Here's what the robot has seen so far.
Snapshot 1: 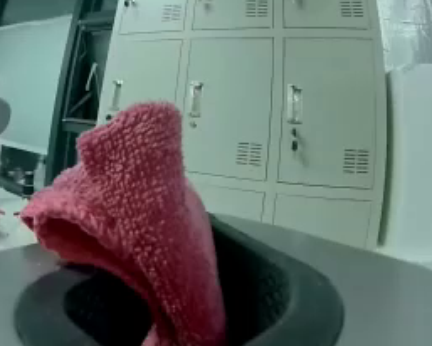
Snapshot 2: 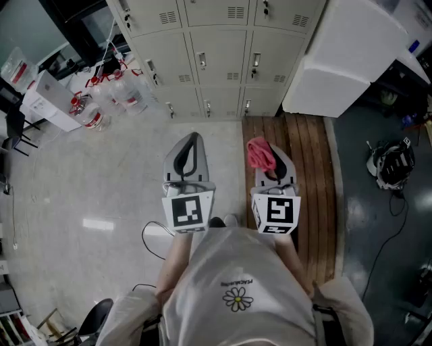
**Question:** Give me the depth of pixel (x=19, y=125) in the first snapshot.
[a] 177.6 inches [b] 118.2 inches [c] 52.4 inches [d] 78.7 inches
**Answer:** d

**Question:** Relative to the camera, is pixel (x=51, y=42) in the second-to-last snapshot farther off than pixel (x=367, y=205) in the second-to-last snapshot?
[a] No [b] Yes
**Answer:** b

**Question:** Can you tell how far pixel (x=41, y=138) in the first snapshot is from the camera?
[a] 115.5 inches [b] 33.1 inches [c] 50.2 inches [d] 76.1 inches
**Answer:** d

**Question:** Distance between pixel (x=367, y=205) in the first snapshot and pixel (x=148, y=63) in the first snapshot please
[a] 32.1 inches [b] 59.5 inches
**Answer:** a

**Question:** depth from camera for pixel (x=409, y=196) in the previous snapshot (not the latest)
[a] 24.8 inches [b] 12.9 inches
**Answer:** a

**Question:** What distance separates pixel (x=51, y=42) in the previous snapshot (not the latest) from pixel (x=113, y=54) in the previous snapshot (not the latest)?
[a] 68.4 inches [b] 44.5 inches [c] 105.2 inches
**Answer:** a

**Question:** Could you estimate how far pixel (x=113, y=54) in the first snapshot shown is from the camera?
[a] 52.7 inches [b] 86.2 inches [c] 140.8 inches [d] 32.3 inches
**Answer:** d

